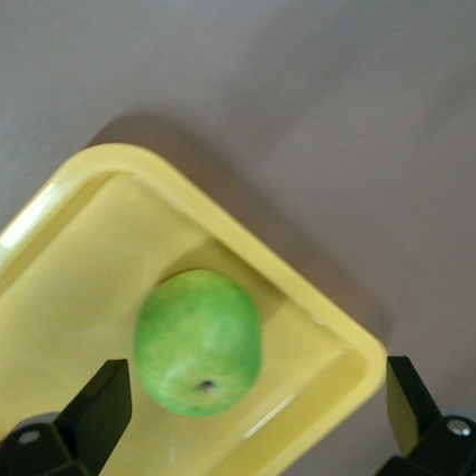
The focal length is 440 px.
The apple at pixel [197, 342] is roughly 2.9 in across.
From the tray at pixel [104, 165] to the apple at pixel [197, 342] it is 4.1 in.
